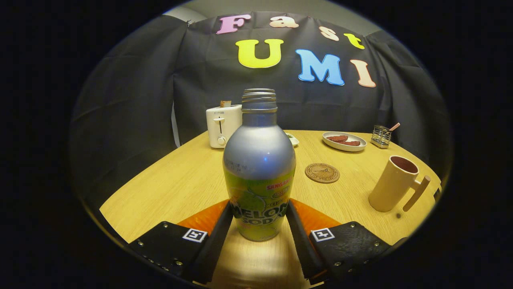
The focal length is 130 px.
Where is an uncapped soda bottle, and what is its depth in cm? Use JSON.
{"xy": [259, 169], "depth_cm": 8.5}
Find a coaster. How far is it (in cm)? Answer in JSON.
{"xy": [322, 172], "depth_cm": 30.2}
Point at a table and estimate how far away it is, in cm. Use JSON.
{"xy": [176, 181], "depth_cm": 27.1}
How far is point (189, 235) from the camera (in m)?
0.061
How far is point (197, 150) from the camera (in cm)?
45.7
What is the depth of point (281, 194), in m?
0.099
